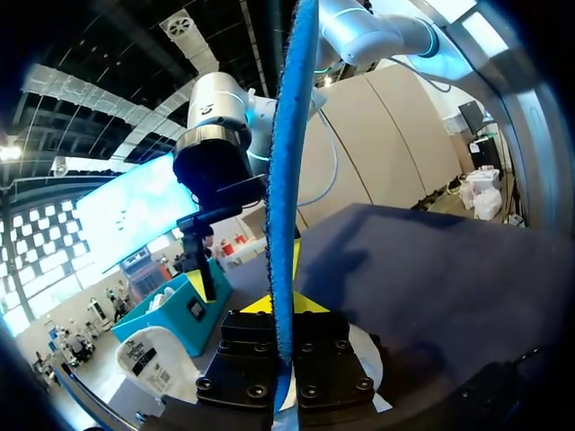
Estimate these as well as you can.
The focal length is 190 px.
[request] Guess how far point 203,194 is from the lens. No need to be exact.
[reply] 0.2 m
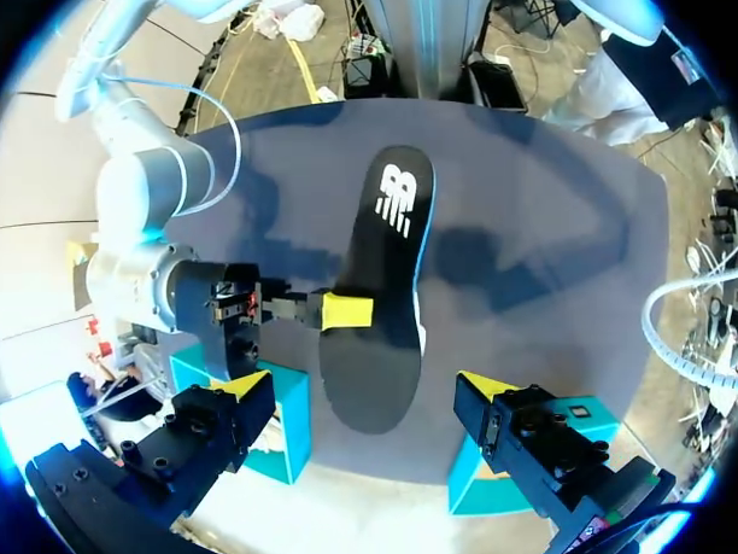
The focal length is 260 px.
[request] Guess how far point 372,338 is from the lens. No need to be exact.
[reply] 0.2 m
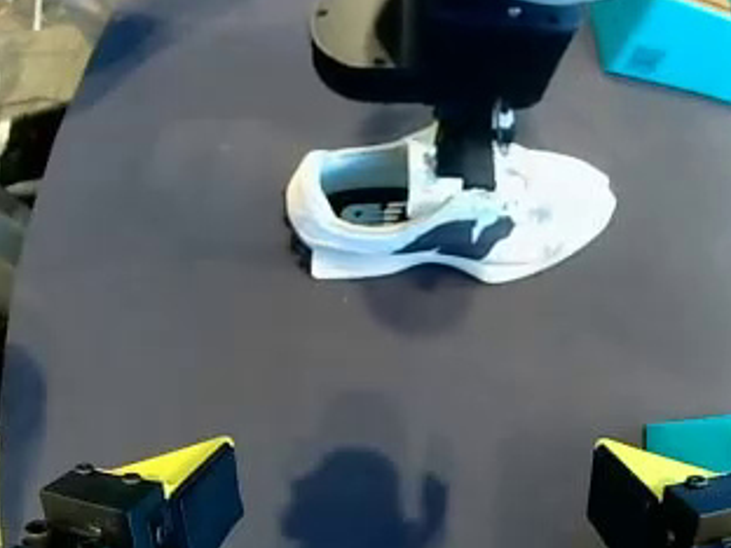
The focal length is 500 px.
[request] Guess how far the shoe at pixel 458,211 is from the lens. No need to be exact.
[reply] 0.4 m
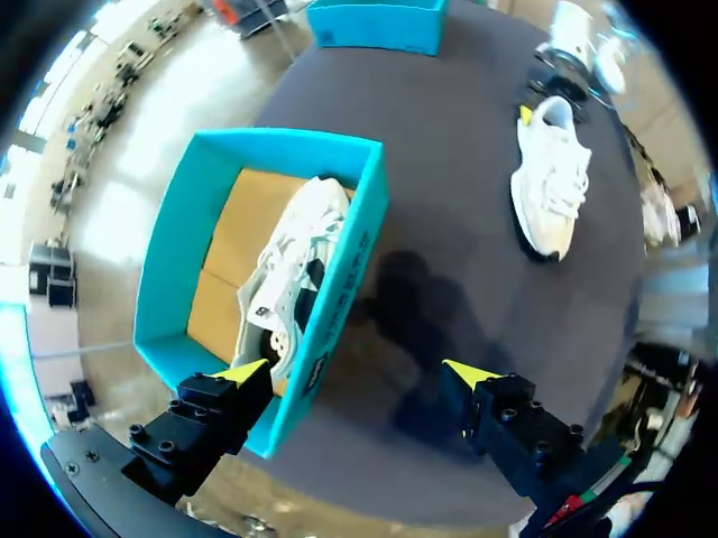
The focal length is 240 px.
[request] Guess how far point 255,181 is from the lens. No need to be exact.
[reply] 0.4 m
